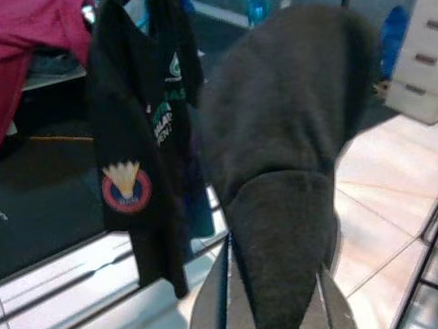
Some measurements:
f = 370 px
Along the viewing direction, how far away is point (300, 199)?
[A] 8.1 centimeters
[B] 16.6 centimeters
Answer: [A] 8.1 centimeters
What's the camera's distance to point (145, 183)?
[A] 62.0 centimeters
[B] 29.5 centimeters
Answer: [A] 62.0 centimeters
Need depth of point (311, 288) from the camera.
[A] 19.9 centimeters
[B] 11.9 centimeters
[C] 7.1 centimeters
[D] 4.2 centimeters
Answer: [C] 7.1 centimeters
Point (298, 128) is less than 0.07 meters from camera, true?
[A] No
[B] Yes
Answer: [A] No
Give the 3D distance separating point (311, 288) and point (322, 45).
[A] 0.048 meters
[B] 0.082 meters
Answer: [B] 0.082 meters
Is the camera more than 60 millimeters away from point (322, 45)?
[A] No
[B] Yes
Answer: [B] Yes
